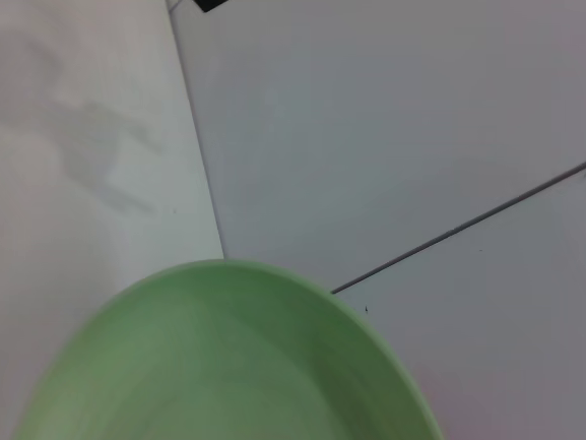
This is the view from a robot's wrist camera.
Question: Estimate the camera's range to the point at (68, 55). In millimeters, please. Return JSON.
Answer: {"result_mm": 575}

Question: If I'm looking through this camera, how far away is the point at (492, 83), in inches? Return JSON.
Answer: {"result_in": 17}

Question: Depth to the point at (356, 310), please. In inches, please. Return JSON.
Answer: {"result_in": 19}

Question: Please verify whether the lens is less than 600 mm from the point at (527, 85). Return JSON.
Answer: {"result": true}

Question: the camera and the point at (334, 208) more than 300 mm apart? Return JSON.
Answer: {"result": true}

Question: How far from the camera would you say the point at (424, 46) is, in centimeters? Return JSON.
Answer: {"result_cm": 47}

